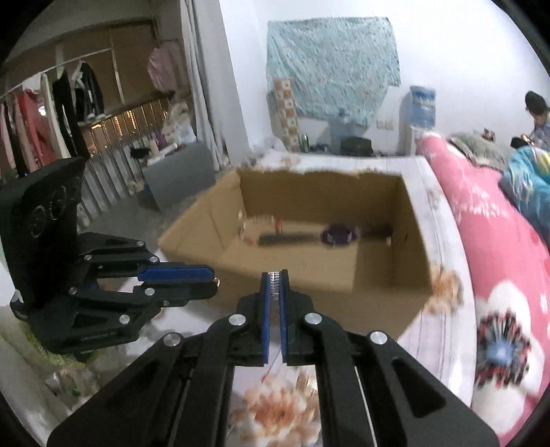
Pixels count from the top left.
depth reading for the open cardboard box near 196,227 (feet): 1.0
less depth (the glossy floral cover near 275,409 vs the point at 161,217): glossy floral cover near 275,409
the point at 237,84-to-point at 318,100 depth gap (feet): 0.9
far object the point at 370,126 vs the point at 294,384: point at 370,126
